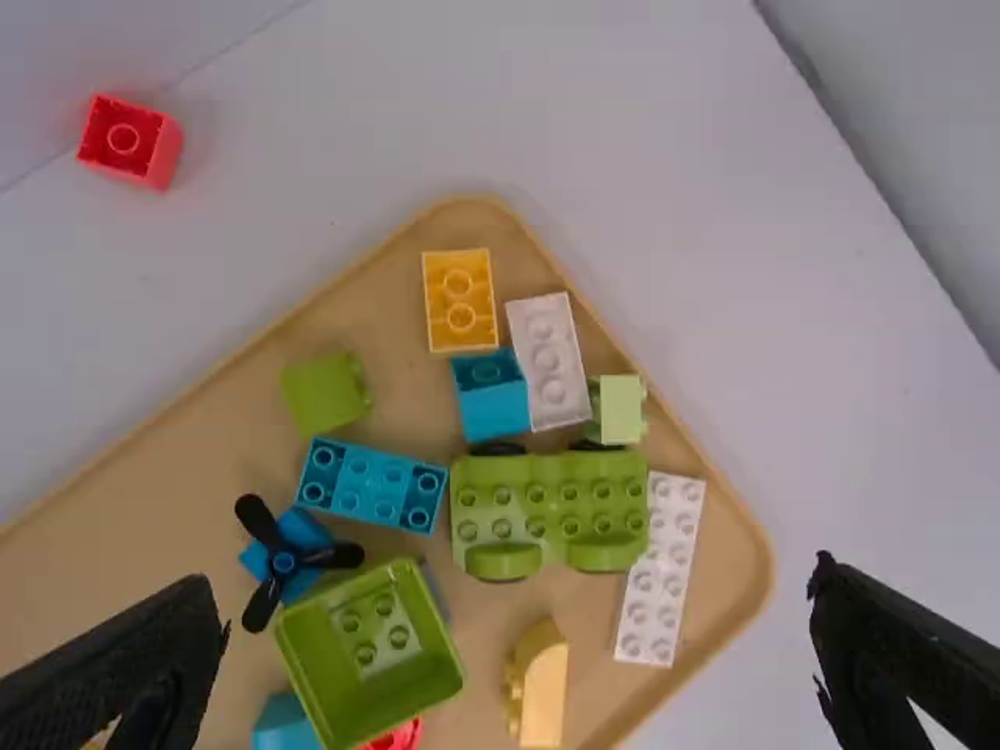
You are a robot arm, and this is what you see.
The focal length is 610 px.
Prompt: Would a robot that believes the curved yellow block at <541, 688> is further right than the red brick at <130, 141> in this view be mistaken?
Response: no

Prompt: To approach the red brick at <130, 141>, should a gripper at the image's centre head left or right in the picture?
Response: left

